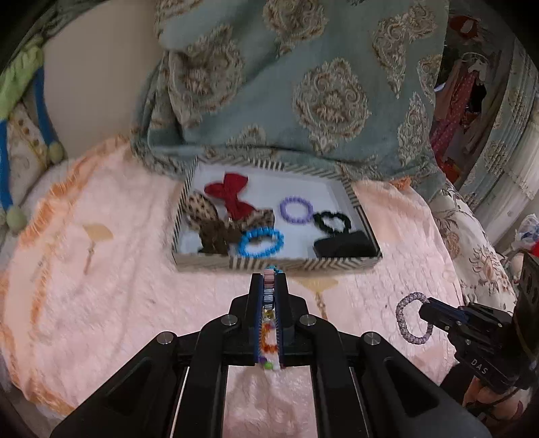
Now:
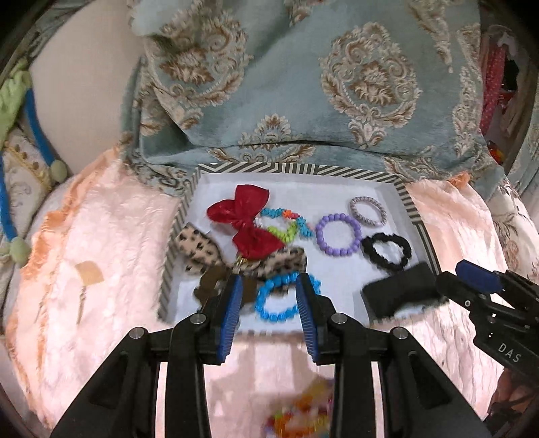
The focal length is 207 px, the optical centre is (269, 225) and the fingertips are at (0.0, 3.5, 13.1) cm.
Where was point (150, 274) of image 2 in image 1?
[160, 229]
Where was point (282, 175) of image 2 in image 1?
[257, 169]
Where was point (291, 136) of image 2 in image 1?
[265, 143]
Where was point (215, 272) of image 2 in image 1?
[212, 224]
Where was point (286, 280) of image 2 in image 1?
[260, 233]
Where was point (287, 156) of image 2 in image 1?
[261, 156]
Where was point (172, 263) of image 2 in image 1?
[180, 219]
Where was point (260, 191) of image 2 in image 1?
[242, 178]
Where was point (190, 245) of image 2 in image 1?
[196, 205]
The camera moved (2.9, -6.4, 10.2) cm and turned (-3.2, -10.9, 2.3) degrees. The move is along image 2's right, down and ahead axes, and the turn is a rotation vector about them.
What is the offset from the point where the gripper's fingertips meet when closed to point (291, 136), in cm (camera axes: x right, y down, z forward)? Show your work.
Same point in image 1: (265, 143)
Lens distortion: too large to triangulate
Depth by eye ~ 31.4 cm
Right of the camera ~ 3.5 cm
Down from the camera ~ -14.5 cm
Offset = (right, down, depth) - fingertips = (3.5, -14.5, 31.4) - (0.0, 3.5, 13.1) = (3.5, -18.0, 18.3) cm
If I closed now, would that point be between the fingertips? no
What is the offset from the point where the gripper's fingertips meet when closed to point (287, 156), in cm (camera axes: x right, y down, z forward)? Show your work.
Same point in image 1: (261, 156)
Lens distortion: too large to triangulate
Depth by eye ~ 32.5 cm
Right of the camera ~ 3.0 cm
Down from the camera ~ -11.3 cm
Offset = (right, down, depth) - fingertips = (3.0, -11.3, 32.5) - (0.0, 3.5, 13.1) = (3.0, -14.8, 19.4) cm
If I closed now, would that point be between the fingertips? no
